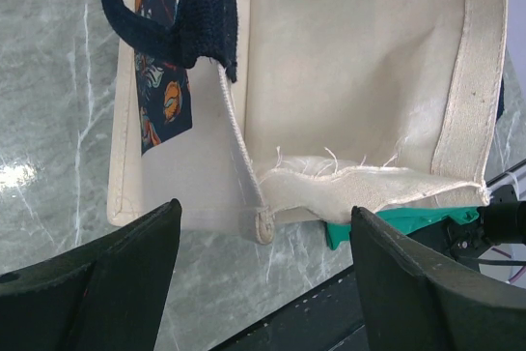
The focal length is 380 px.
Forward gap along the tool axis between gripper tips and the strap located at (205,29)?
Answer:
3.1 cm
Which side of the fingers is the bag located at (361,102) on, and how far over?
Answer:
6.6 cm right
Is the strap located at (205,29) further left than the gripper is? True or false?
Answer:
True
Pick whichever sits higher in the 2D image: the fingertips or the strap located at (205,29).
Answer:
The strap located at (205,29)
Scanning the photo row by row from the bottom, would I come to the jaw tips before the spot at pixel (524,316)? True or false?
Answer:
False
